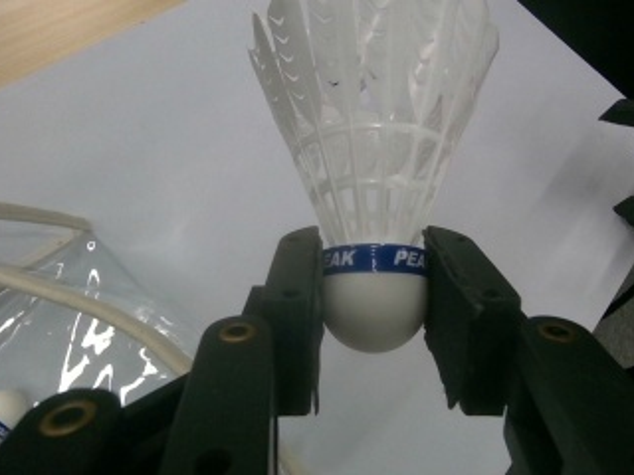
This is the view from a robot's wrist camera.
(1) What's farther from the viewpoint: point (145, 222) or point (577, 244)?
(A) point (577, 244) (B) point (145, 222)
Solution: A
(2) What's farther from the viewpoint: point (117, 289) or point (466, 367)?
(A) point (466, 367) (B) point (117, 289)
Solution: B
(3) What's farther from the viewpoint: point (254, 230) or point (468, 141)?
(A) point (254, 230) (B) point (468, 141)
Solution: B
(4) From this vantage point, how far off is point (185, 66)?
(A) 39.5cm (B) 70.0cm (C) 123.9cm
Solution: A
